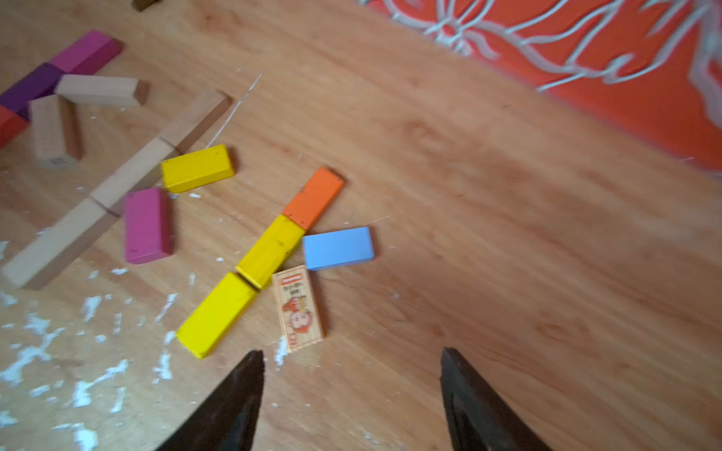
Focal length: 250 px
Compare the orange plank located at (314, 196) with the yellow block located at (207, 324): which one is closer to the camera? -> yellow block
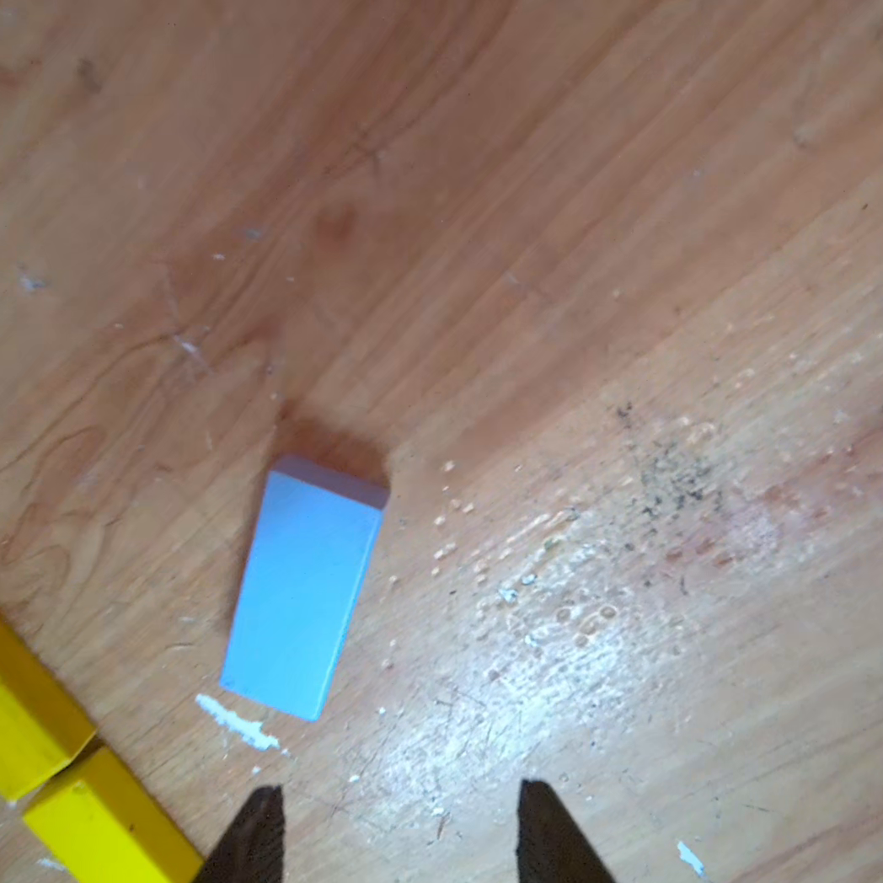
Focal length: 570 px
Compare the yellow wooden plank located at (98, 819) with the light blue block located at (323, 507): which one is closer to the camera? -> light blue block
